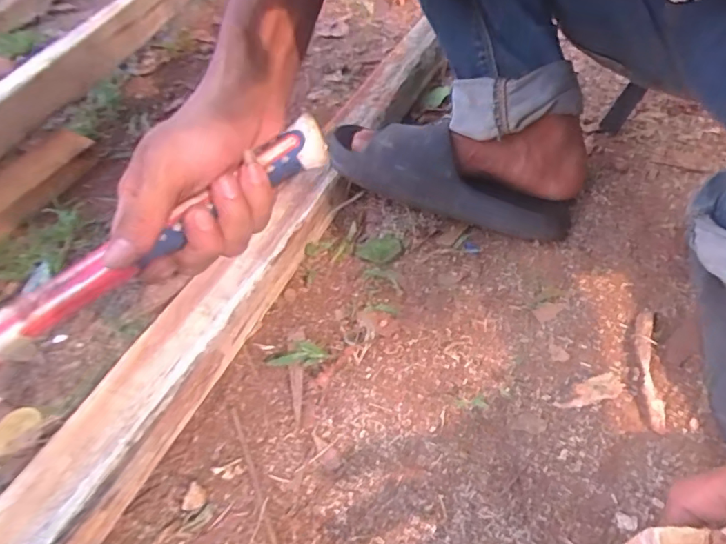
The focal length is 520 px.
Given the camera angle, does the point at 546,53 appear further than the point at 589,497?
Yes

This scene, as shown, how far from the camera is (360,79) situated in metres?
0.736

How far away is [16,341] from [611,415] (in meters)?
0.392

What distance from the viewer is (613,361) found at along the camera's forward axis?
0.398 meters

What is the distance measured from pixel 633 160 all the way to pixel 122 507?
0.577m

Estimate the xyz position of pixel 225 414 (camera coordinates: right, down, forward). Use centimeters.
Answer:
(-10.6, 11.2, 41.7)

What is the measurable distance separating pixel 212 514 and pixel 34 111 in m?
0.540

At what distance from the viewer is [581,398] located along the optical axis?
0.378 m

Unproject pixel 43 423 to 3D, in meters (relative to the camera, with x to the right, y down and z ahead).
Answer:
(-0.248, 0.118, 0.426)

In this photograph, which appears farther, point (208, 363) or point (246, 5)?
point (208, 363)

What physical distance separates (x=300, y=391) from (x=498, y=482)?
6.42 inches

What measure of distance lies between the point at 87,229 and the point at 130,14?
1.224ft

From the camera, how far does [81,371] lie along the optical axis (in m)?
0.460

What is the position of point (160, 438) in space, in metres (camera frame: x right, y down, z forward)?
(-0.145, 0.121, 0.389)

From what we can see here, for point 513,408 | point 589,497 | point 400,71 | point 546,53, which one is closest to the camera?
point 589,497

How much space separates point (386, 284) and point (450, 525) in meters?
0.213

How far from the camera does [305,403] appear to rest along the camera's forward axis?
16.10 inches

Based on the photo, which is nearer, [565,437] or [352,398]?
[565,437]

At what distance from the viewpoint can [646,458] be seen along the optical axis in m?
0.349

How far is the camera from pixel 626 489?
339mm

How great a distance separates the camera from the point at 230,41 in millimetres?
301

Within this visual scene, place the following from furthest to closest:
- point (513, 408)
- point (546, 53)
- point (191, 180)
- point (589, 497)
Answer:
1. point (546, 53)
2. point (513, 408)
3. point (589, 497)
4. point (191, 180)

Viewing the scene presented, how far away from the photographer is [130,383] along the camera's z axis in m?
0.397
